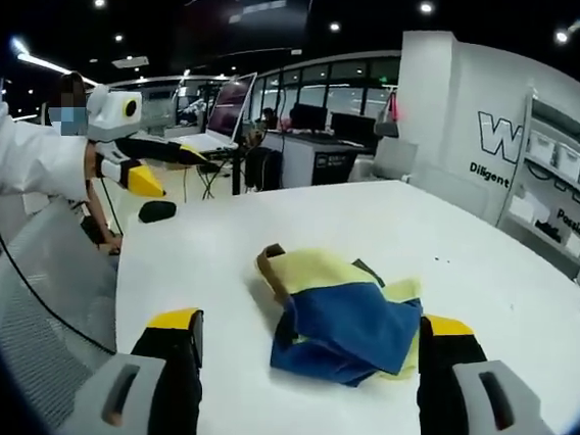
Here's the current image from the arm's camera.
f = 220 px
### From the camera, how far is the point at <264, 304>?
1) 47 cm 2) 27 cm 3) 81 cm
2)

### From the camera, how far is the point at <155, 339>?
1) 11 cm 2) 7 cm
2)

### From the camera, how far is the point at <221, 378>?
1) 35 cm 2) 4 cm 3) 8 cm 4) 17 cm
4)

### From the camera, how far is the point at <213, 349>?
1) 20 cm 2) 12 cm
1)

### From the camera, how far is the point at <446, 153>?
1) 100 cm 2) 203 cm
2)

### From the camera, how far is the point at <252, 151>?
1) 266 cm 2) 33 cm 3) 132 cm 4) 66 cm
1)

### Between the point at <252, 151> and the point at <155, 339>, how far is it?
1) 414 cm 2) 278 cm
2)

